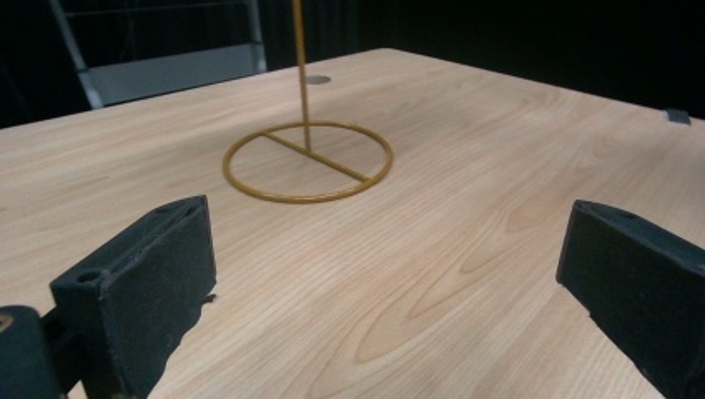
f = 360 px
Prompt: Along the viewing direction, how far away is the spot at (110, 19)?
(1) 154.3 cm (2) 103.0 cm (3) 345.9 cm (4) 231.0 cm
Response: 1

Prompt: What's the camera depth reading for the spot at (326, 291)?
(1) 21.3 cm (2) 14.0 cm
Response: 1

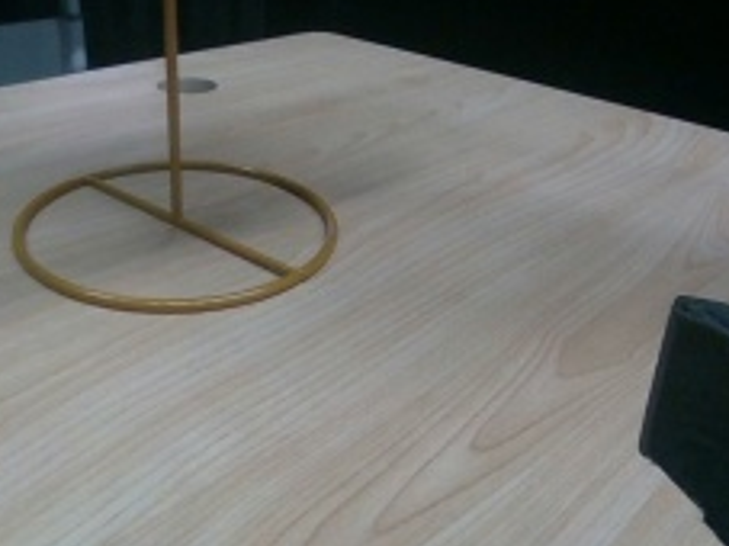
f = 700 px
Prompt: Along the viewing direction, how far away is the spot at (216, 136)?
(1) 6.5 cm (2) 12.6 cm (3) 46.6 cm (4) 24.2 cm
Response: 3

Prompt: What's the camera depth reading for the spot at (316, 467)?
(1) 21.7 cm (2) 7.1 cm (3) 38.1 cm (4) 12.4 cm
Response: 1

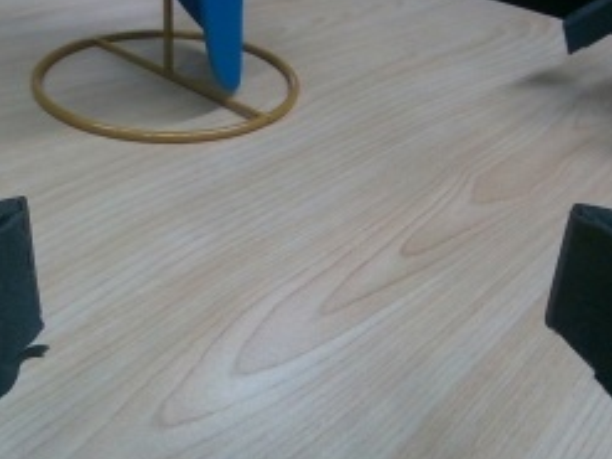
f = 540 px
Prompt: Along the viewing direction, how far away is the spot at (459, 390)?
(1) 9.9 cm (2) 17.3 cm
Response: 2

Prompt: What's the camera depth reading for the spot at (457, 169)?
(1) 7.5 cm (2) 14.6 cm (3) 28.3 cm
Response: 3

